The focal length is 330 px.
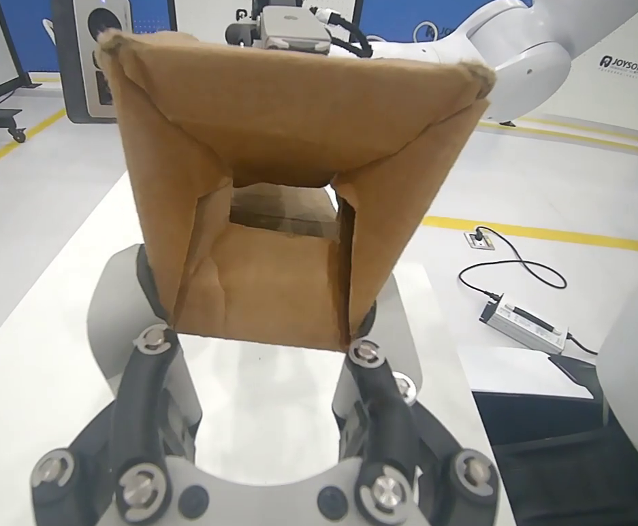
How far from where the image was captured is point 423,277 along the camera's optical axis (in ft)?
1.857

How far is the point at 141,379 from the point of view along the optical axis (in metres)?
0.072

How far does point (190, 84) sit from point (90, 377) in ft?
1.262

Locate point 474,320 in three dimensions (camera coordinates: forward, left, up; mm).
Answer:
(1331, -594, -223)

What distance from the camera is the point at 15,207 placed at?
4.484ft

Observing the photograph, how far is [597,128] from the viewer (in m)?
3.176

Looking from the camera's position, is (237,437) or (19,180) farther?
(19,180)

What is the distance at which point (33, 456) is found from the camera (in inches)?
10.11

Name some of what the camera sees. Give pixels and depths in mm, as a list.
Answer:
- carton (288,111): 72 mm

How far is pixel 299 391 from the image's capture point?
37.1 centimetres

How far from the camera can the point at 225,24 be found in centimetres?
239.6

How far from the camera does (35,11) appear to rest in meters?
2.235

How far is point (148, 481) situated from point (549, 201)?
2.521 m

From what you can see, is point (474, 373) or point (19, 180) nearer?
point (474, 373)

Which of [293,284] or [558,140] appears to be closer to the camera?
[293,284]

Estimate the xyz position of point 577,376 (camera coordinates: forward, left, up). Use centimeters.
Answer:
(76.7, -56.9, -25.0)

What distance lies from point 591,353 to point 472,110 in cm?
157.1

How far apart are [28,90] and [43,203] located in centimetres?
212.8
